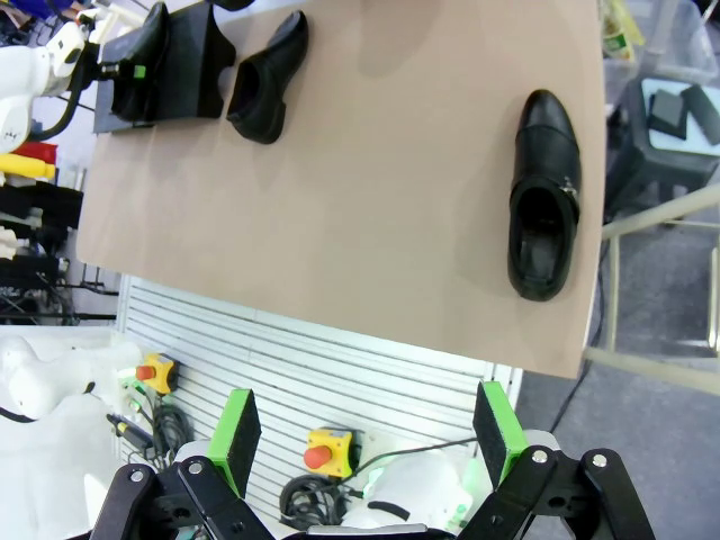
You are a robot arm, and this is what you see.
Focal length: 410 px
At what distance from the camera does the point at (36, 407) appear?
approx. 25.6 inches
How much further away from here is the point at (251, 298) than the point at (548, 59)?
approx. 7.3 inches
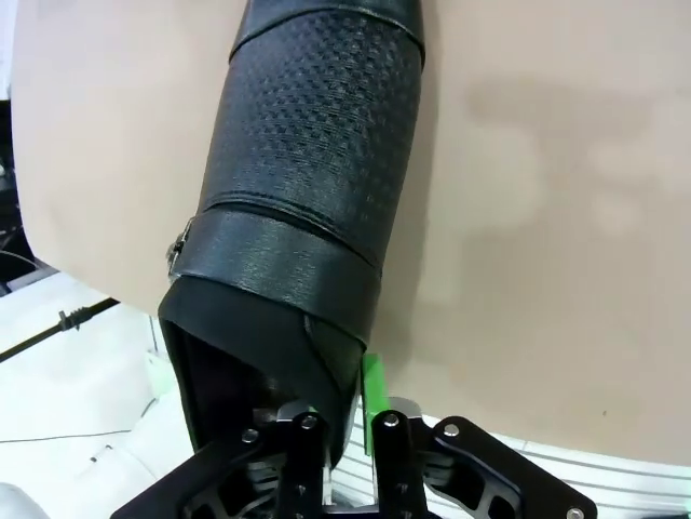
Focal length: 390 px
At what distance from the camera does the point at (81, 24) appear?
approx. 8.9 inches
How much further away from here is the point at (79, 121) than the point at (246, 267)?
approx. 6.3 inches
